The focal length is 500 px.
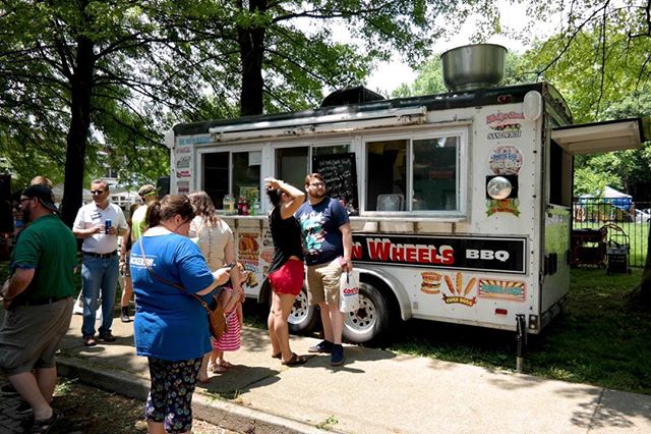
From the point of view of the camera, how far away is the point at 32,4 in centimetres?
1023

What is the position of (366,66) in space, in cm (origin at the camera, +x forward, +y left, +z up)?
(1196, -99, 359)

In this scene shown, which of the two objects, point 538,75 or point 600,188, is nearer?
point 538,75

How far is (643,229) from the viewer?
77.2ft

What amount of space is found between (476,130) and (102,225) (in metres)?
4.22

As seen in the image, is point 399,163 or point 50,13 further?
point 50,13

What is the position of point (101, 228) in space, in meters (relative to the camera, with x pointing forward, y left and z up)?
(5.55, 2.50, -0.13)

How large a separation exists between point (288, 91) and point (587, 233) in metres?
8.33

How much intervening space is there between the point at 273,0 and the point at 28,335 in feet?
30.7

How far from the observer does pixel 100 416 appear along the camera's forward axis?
4.21 m

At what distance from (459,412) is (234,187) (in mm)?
4272

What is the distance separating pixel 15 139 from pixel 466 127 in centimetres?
1559

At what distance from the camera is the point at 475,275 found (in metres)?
5.11

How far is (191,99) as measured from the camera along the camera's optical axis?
47.7 ft

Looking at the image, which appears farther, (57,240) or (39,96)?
(39,96)

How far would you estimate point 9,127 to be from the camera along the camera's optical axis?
1540 centimetres

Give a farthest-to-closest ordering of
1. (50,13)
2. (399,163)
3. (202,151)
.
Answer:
(50,13) > (202,151) > (399,163)

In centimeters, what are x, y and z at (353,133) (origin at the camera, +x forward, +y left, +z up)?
(588, -33, 98)

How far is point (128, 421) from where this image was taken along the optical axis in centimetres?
411

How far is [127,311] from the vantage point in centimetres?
691

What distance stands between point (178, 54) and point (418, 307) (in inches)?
425

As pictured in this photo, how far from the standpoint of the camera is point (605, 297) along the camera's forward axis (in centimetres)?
866

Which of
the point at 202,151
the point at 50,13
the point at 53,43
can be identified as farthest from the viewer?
the point at 53,43
